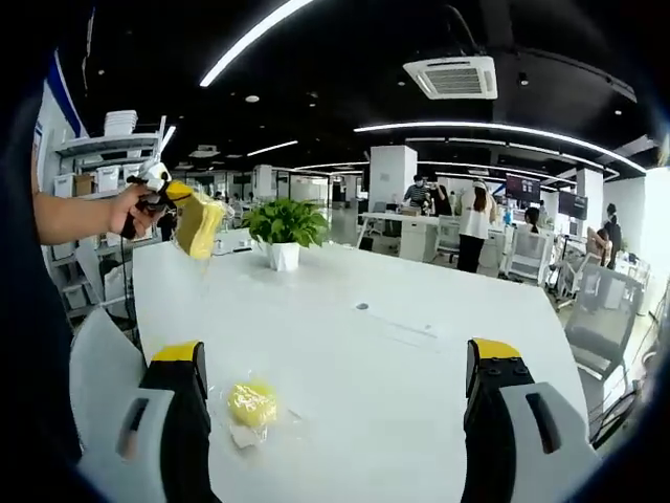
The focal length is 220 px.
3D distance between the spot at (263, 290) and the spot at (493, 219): 2.65 metres.
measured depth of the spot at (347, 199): 6.40 metres.
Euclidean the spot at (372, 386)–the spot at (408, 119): 4.44 metres.
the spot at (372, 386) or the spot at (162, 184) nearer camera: The spot at (162, 184).
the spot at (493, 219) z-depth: 2.19 metres.
